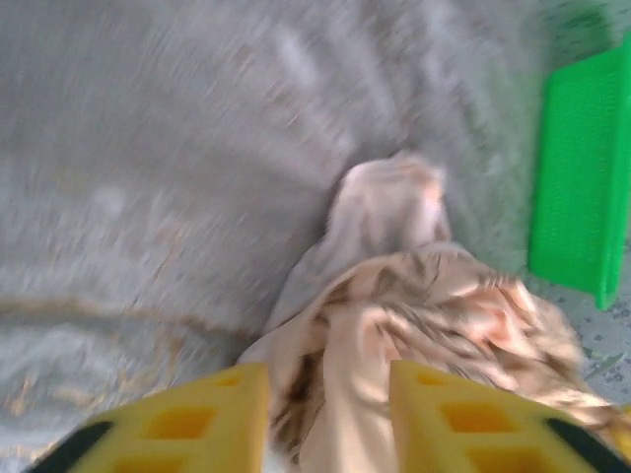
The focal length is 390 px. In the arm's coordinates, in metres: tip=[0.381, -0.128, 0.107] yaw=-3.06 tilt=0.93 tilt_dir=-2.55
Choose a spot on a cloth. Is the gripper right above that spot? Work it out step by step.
Cloth: at (446, 296)
Going straight down, the gripper lands at: (157, 321)
Error right in the picture ≈ 0.180 m
Error up in the picture ≈ -0.013 m, after correcting for the viewing angle (in raw pixels, the point is above the landing spot)
Picture right, in the arm's axes = (cos(yaw), sin(yaw)) = (cos(-3.06), sin(-3.06)) = (-0.997, -0.082)
Picture up, in the arm's axes = (-sin(yaw), cos(yaw)) = (0.082, -0.997)
Move = error right * picture right + error up * picture up = 0.180 * (-0.997, -0.082) + (-0.013) * (0.082, -0.997) = (-0.181, -0.002) m
Target = tip + move = (0.381, -0.128) + (-0.181, -0.002) = (0.200, -0.130) m
Length of the move = sqrt((-0.181)^2 + (-0.002)^2) = 0.181 m
Lined up (within 0.02 m)? 0.181 >= 0.02, so no
